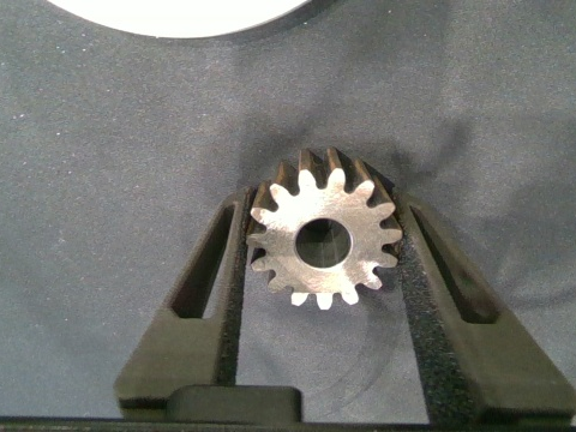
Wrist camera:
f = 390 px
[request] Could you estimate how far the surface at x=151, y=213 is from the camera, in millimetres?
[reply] ~129 mm
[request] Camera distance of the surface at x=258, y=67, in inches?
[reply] ~4.4 in
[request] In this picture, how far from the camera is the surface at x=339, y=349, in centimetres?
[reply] ~14.9 cm
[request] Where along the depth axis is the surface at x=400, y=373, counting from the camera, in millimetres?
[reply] ~152 mm
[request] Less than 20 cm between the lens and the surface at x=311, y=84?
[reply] yes
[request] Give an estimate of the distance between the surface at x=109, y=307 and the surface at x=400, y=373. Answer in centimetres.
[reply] ~11.4 cm
